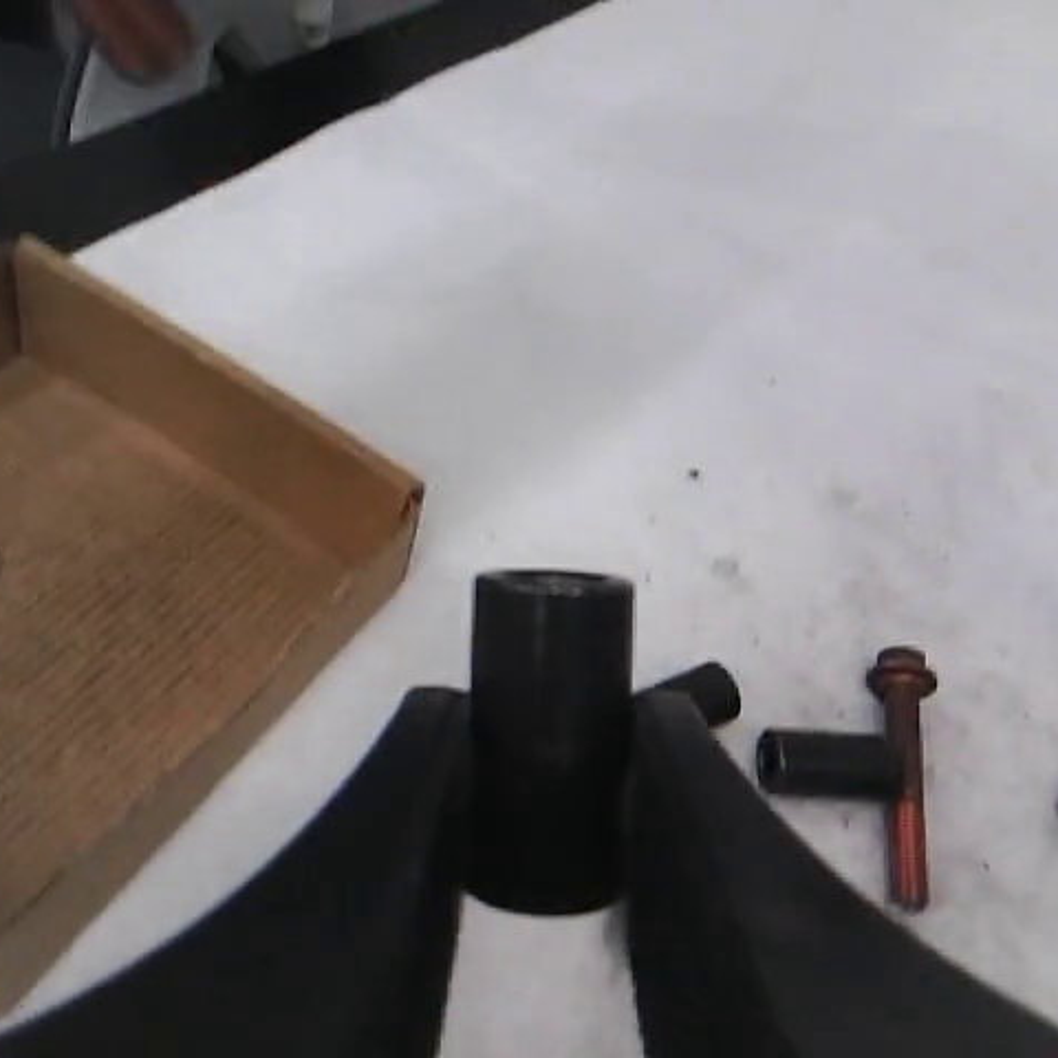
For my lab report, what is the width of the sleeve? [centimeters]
1.5 cm
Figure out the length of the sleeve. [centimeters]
3.3 cm
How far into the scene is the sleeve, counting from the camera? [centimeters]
10.4 cm
